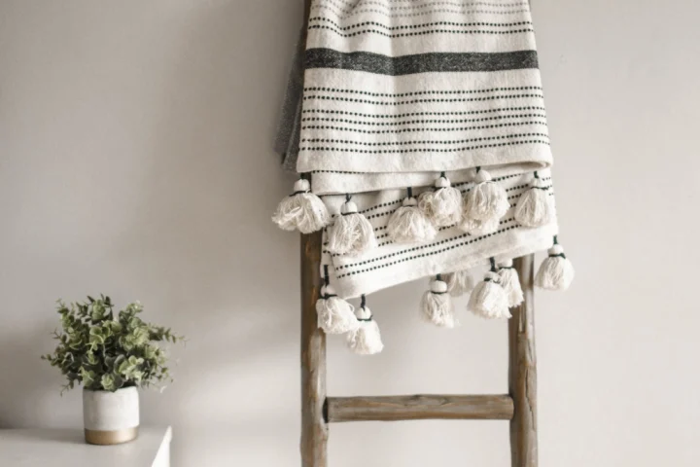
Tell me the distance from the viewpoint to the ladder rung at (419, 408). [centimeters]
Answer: It's 192.1 centimeters away.
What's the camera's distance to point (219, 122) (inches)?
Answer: Maybe 79.6 inches.
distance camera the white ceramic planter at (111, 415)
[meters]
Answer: It's about 1.849 meters away.
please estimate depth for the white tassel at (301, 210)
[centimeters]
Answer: It's 181.3 centimeters away.
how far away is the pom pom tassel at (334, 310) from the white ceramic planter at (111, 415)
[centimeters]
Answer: Close to 46.1 centimeters.
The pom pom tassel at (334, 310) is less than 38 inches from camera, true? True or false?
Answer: false
